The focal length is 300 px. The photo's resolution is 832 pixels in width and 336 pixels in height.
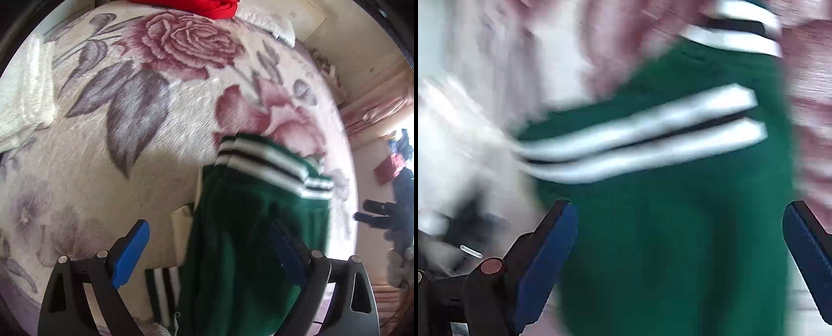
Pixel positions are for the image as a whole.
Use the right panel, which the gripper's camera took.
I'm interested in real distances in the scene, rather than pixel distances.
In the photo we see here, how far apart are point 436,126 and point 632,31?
536mm

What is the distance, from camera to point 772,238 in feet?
0.633

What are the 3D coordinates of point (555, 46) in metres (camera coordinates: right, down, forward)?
(-0.097, -0.156, 0.371)

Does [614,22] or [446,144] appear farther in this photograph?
[446,144]

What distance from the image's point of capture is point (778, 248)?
0.632 ft

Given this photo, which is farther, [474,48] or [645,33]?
[474,48]

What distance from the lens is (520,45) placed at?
1.434 ft

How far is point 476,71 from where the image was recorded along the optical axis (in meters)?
0.590

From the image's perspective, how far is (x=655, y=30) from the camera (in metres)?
0.258

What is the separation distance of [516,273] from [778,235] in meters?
0.176

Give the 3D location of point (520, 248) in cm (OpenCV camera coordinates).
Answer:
(-3.6, 2.8, 9.8)

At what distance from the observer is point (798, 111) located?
189 millimetres

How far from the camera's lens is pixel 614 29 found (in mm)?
294

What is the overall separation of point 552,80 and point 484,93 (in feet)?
0.884

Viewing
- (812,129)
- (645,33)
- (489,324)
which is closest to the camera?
(489,324)

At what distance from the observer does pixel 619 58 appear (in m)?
0.295

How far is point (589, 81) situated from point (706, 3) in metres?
0.162
